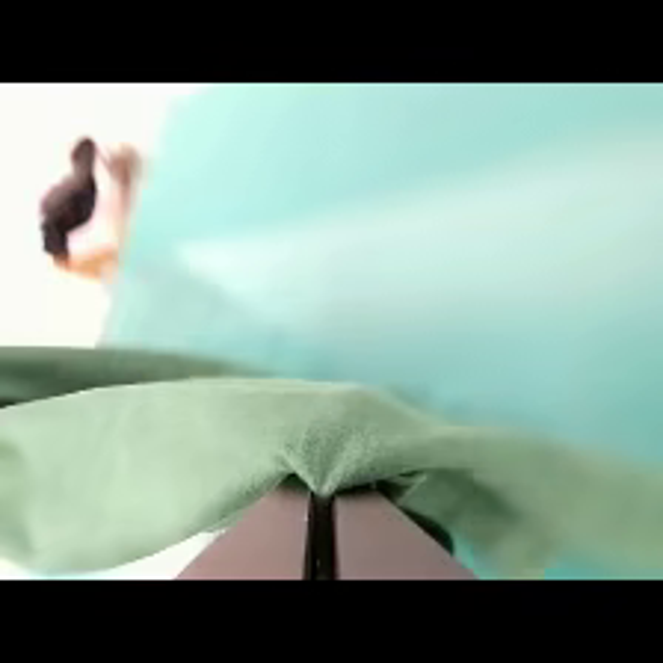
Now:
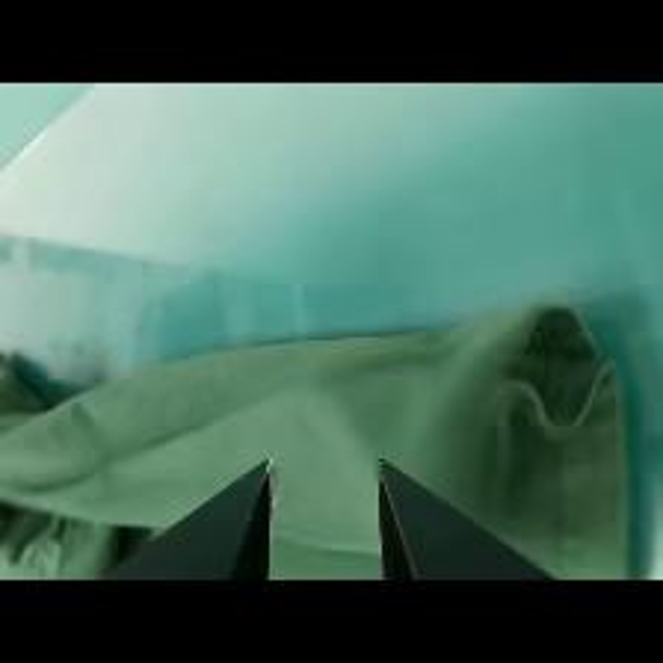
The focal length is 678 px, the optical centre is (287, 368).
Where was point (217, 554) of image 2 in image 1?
on the gripper
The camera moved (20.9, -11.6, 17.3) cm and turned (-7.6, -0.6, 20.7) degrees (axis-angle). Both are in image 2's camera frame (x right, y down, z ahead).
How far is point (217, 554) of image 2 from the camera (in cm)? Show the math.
Same point in image 1: it moves with the camera, so can't triangulate
Depth: about 11.7 cm
